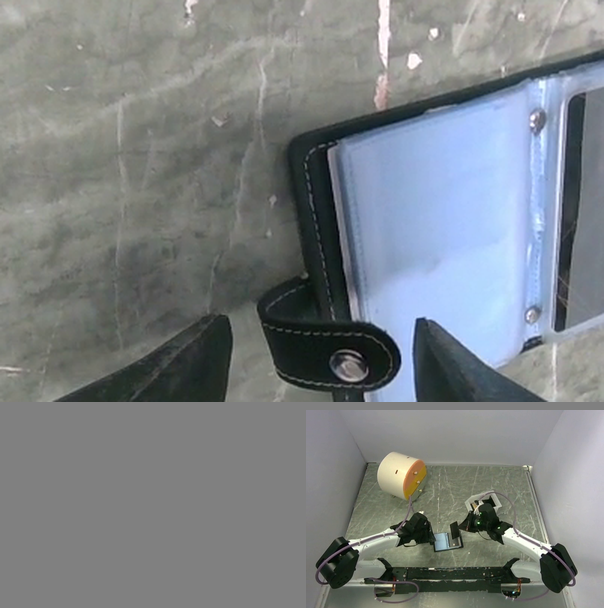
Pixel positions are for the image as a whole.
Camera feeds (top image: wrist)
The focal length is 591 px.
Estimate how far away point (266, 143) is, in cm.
14.7
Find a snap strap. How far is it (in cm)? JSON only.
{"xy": [328, 354], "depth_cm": 14.4}
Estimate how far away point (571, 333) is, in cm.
21.4
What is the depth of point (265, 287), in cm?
16.4
